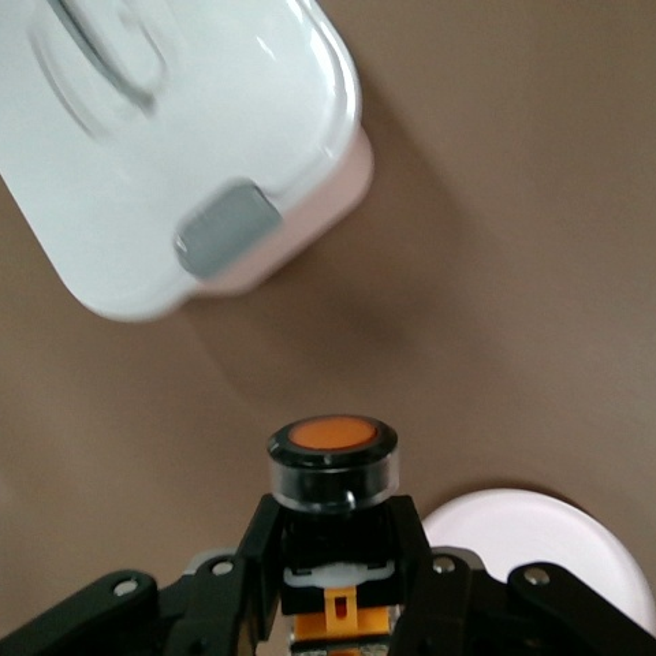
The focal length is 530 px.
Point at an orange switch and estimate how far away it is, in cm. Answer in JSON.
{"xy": [332, 472], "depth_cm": 12.1}
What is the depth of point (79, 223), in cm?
34.2
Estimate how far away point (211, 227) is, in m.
0.31
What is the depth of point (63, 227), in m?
0.35
